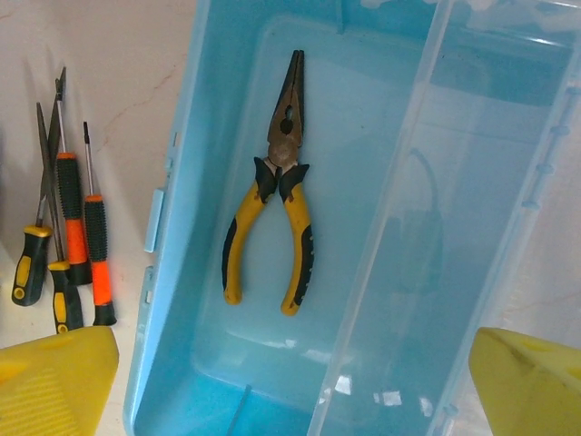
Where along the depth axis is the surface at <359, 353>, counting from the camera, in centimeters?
approx. 23.8 centimeters

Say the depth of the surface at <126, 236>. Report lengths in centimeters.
approx. 25.5 centimeters

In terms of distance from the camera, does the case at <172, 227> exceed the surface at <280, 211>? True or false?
false

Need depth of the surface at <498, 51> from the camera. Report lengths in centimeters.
approx. 19.2 centimeters

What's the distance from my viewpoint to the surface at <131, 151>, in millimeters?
approx. 244 millimeters

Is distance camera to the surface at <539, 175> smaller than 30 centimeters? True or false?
true

